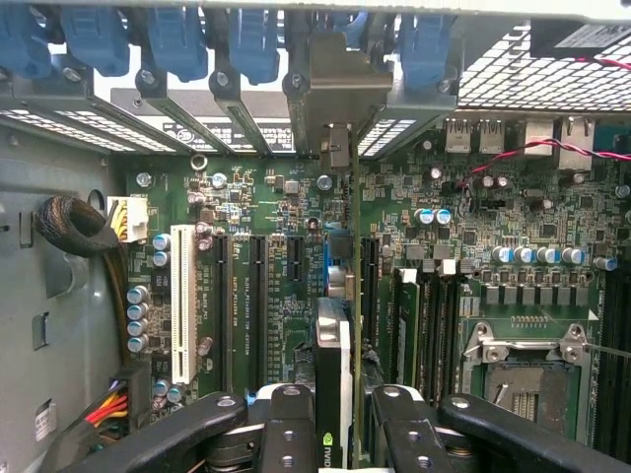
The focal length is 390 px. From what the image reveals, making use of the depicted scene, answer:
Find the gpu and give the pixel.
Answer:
(334, 355)

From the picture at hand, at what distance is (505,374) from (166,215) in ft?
0.706

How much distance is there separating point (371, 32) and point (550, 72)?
7.5cm

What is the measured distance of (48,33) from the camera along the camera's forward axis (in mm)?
99

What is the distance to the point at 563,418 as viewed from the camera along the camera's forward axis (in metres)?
0.228

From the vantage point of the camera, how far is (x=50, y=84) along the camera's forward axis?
0.105 metres

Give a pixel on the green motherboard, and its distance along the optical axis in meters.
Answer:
(267, 245), 0.215 meters

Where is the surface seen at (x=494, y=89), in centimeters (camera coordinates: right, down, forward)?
(7.1, -6.0, 15.3)

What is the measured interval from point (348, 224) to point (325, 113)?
0.333 feet

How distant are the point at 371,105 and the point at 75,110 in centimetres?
9.0

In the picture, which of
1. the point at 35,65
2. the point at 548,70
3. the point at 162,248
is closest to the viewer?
the point at 35,65

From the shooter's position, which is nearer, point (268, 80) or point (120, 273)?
point (268, 80)

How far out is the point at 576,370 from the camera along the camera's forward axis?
227 millimetres

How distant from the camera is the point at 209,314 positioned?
22.0 centimetres

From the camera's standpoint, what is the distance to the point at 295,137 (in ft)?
0.564

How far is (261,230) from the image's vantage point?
21.8cm

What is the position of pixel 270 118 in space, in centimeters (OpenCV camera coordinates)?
(-2.5, -6.8, 21.7)

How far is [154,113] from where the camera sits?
141 millimetres

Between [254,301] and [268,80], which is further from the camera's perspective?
[254,301]
